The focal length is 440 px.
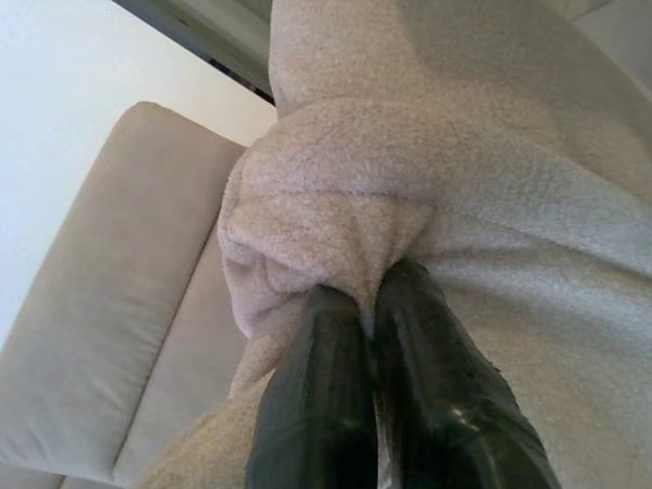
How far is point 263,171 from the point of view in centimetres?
9.1

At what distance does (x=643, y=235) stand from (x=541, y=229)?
0.086 feet

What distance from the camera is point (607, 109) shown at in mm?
131

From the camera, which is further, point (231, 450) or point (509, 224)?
point (509, 224)

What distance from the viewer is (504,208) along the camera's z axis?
9.5 centimetres

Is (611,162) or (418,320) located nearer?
(418,320)

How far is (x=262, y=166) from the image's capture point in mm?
91

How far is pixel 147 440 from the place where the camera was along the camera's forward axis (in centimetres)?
66.5

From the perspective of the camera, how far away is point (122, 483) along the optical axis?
65.8 centimetres

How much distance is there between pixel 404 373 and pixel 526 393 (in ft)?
0.175

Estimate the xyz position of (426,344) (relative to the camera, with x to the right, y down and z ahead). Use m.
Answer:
(0.015, 0.015, 0.068)

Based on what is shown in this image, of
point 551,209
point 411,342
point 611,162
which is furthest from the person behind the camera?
point 611,162

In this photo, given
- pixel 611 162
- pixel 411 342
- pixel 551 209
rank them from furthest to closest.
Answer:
pixel 611 162 > pixel 551 209 > pixel 411 342

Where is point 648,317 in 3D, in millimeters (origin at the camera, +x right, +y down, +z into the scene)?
(78, 18, 107)

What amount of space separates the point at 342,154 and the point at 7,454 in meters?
0.764

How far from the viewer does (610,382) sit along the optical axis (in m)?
0.106

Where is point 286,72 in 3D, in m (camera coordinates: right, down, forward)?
(-0.010, -0.043, 0.110)

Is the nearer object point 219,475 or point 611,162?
point 219,475

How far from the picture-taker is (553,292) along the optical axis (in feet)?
0.336

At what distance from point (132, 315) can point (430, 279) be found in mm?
686

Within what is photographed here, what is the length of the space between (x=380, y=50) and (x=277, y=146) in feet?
0.146

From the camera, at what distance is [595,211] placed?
9.9 cm

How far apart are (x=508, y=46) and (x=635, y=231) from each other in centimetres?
6.1
